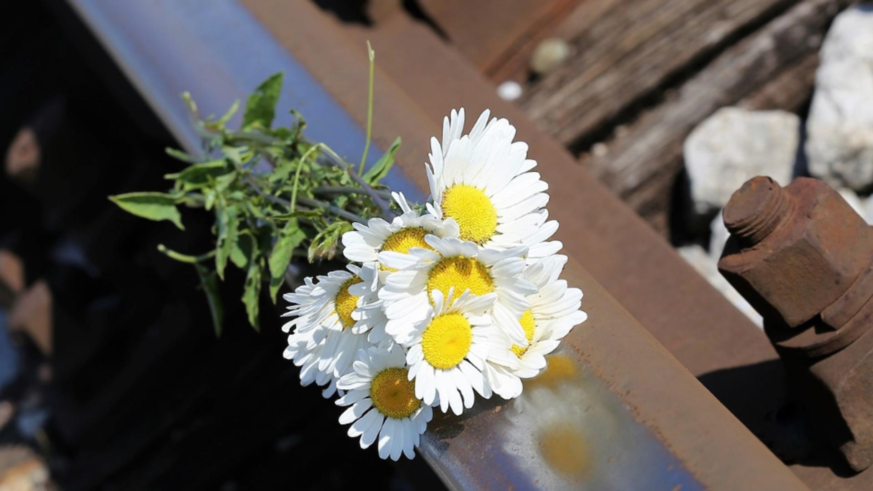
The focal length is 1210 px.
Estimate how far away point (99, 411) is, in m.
0.783
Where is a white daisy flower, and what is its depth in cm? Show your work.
Location: (456, 278)
Edges: (379, 290), (531, 283)
Apparent size = √((531 - 379)² + (290 - 283)²) = 152 px
Actual size ≈ 4.8 cm
Depth = focal length × actual size / apparent size = 1210 × 4.8 / 152 = 38.2 cm
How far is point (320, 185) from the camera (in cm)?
46.7
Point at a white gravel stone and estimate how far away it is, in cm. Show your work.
Location: (739, 153)
Edges: (689, 179), (799, 120)
Apparent size = √((799 - 689)² + (179 - 120)²) = 125 px
Actual size ≈ 6.6 cm
Depth = focal length × actual size / apparent size = 1210 × 6.6 / 125 = 63.9 cm
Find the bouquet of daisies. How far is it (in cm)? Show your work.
Location: (440, 294)
Edges: (343, 423), (534, 161)
Apparent size = √((534 - 343)² + (423 - 161)²) = 324 px
Actual size ≈ 10.7 cm
Depth = focal length × actual size / apparent size = 1210 × 10.7 / 324 = 40.0 cm
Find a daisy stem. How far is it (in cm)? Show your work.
Location: (368, 106)
Edges: (363, 172), (368, 39)
Apparent size = √((368 - 363)² + (172 - 39)²) = 133 px
Actual size ≈ 5.1 cm
Depth = focal length × actual size / apparent size = 1210 × 5.1 / 133 = 46.4 cm
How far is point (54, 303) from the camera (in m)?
0.801
